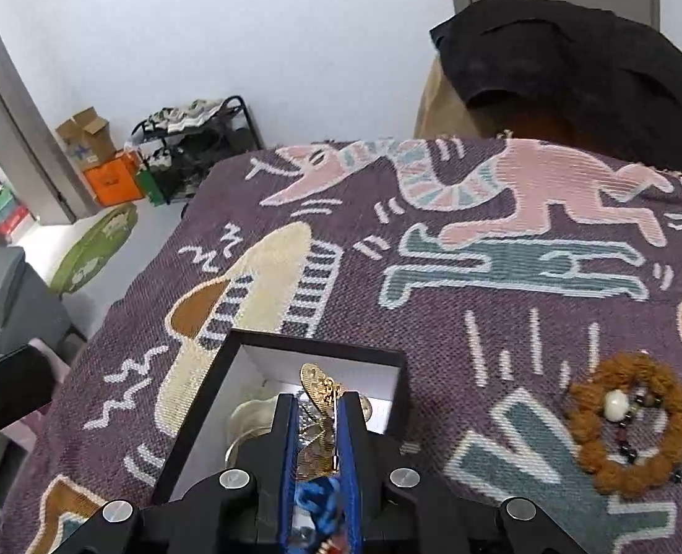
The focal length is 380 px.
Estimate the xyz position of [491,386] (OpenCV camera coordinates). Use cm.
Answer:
(9.4, 6.5, 21.6)

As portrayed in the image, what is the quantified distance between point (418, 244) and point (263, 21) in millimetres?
1546

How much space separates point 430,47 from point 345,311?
57.18 inches

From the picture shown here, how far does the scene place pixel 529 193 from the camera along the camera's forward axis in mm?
334

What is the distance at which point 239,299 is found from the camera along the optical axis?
311 millimetres

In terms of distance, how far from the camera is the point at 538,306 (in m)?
0.248

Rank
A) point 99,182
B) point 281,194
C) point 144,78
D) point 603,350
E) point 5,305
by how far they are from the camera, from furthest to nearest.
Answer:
point 99,182, point 144,78, point 5,305, point 281,194, point 603,350

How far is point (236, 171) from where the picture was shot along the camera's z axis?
0.453 m

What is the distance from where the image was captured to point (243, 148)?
5.696ft

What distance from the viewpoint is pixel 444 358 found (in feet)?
0.777

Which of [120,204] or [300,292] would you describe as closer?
[300,292]

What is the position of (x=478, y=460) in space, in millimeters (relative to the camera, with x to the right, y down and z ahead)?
(79, 101, 186)

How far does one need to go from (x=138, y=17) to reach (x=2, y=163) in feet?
5.864

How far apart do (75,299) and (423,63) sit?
1.986 m

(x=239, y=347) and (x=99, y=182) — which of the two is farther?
(x=99, y=182)

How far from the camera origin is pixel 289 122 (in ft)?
5.695

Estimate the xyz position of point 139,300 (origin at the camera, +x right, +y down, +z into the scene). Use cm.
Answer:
(-19.1, 1.9, 32.7)

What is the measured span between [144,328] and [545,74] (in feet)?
1.908

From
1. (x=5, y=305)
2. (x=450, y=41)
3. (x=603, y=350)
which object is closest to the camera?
(x=603, y=350)

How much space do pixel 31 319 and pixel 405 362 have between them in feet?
4.926

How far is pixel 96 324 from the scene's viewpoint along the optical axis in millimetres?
1456

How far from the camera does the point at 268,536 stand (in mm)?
61

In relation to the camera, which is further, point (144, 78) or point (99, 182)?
point (99, 182)
